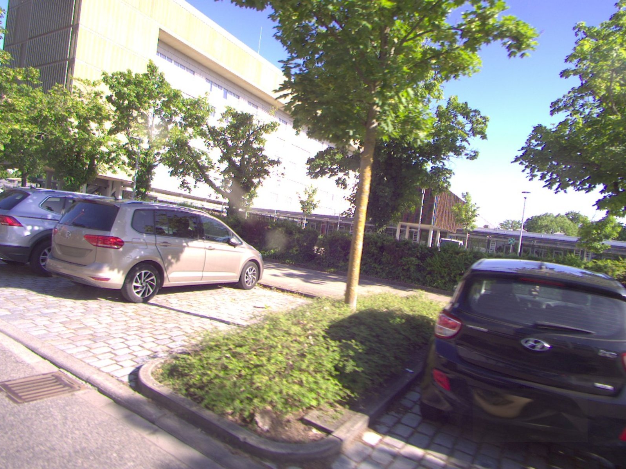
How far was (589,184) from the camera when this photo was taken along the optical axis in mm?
10792

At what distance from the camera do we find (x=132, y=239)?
6.18 meters

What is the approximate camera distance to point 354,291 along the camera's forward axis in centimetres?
503

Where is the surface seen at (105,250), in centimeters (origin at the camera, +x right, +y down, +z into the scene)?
(-315, 23, 593)

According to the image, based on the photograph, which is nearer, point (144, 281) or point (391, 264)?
point (144, 281)

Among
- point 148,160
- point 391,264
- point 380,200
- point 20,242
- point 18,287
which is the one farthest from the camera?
point 148,160

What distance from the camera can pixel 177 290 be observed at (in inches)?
305

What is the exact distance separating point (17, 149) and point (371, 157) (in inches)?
1434

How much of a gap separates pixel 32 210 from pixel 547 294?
8409 mm

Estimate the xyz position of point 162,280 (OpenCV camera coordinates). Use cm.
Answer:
(-266, 78, 684)

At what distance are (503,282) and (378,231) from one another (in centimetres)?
1141

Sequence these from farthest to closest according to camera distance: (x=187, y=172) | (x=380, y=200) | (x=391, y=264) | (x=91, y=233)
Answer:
(x=187, y=172) > (x=380, y=200) > (x=391, y=264) > (x=91, y=233)

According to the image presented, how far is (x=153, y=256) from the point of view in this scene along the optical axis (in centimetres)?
649

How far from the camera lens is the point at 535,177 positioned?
40.8 ft

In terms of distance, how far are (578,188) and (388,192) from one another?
5.64 meters

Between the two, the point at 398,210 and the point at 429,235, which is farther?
the point at 429,235

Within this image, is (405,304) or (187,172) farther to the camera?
(187,172)

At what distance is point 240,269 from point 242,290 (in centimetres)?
47

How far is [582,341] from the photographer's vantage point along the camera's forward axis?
2672 mm

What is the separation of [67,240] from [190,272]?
2005 mm

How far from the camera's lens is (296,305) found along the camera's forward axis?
297 inches

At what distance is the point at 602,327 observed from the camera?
2714 millimetres

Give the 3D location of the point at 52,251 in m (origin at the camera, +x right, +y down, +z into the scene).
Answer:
(-4.29, 0.27, 6.47)
